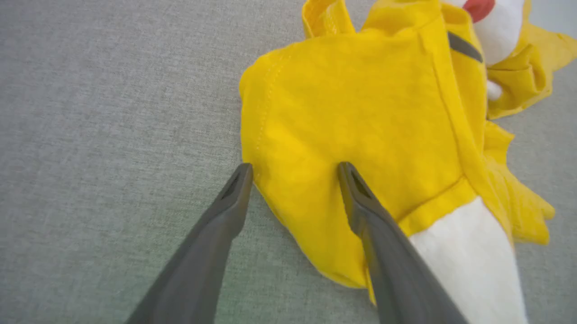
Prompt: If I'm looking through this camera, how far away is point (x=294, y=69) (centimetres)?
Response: 10

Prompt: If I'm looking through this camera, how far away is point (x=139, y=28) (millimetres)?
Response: 142

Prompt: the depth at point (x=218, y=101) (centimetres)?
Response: 13

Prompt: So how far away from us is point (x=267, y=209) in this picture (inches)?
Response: 4

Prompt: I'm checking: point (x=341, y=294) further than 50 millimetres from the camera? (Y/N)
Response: Y.

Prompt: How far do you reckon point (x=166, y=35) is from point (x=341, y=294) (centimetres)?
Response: 19

